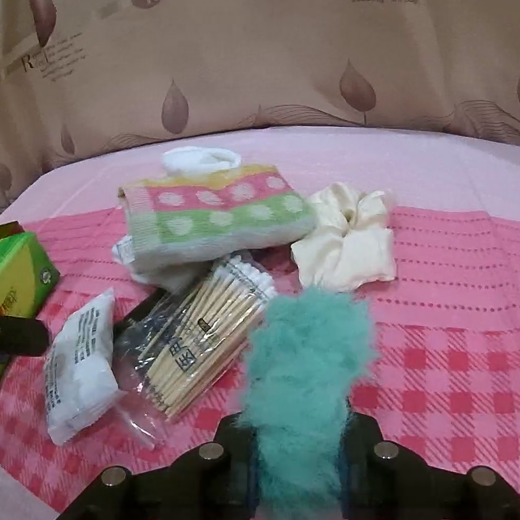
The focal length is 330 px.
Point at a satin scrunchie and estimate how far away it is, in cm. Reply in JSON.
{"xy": [347, 247], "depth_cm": 19.2}
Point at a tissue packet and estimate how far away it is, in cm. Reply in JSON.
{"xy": [82, 364], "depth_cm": 14.8}
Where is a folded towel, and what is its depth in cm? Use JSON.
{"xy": [216, 216], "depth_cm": 18.0}
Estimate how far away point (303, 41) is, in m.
0.316
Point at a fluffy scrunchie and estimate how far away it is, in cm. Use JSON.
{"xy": [305, 385], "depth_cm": 10.3}
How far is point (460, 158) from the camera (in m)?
0.327
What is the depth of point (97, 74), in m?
0.369
